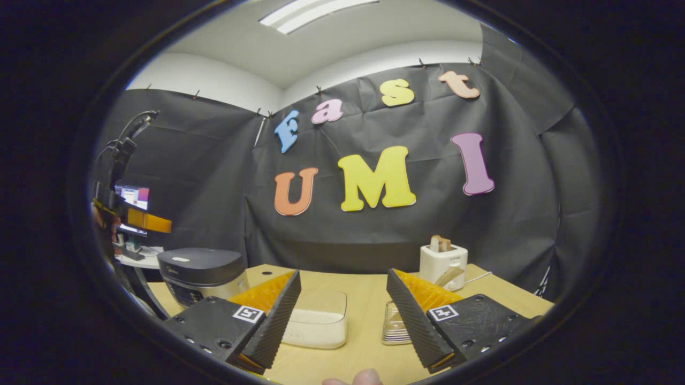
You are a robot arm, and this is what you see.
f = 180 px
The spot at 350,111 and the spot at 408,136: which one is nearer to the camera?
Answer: The spot at 408,136.
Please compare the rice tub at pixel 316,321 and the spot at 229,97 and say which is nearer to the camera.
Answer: The rice tub at pixel 316,321.
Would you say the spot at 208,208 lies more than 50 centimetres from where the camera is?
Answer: Yes.
